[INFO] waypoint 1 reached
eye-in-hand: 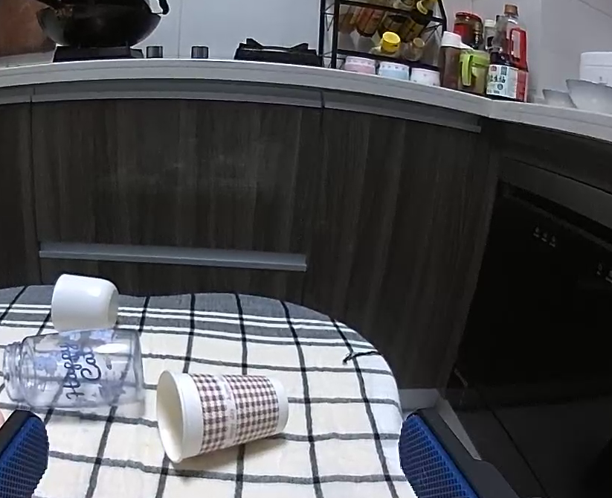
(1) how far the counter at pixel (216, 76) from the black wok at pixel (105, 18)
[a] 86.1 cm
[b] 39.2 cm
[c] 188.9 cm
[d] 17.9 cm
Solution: b
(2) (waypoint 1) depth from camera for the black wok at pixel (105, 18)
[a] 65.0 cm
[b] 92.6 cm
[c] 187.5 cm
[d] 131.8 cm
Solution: b
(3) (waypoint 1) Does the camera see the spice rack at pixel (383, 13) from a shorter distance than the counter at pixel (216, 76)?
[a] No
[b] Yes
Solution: a
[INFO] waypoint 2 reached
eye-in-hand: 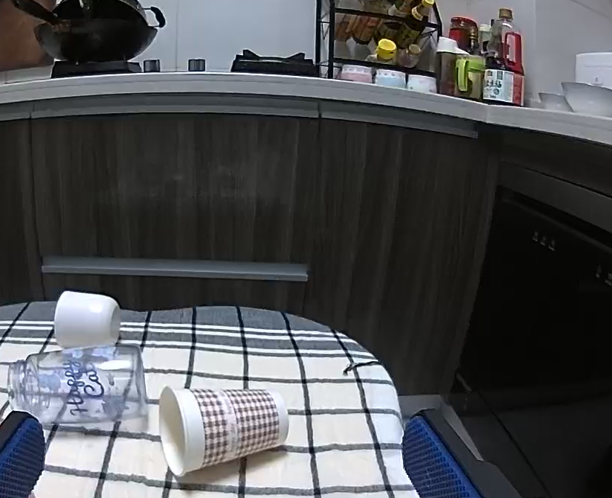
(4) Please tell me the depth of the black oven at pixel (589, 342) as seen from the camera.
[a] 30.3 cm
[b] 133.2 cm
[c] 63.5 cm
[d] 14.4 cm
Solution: c
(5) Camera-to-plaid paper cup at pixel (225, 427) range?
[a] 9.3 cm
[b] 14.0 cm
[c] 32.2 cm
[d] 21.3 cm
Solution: c
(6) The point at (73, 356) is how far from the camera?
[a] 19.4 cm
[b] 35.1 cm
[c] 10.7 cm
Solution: b
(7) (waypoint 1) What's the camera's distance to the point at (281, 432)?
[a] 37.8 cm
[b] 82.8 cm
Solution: a
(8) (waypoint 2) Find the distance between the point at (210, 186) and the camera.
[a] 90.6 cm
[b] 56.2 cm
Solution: a
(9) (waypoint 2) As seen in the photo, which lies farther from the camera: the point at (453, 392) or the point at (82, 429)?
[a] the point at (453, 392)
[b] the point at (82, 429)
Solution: a
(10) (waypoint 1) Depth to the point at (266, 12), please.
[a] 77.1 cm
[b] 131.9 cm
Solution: b
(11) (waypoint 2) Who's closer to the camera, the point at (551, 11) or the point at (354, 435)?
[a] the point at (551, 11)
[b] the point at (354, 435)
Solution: b
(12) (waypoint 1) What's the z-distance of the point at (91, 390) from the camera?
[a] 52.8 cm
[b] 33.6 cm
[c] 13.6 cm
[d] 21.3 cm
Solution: b
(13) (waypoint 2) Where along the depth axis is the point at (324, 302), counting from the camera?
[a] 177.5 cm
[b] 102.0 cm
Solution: b
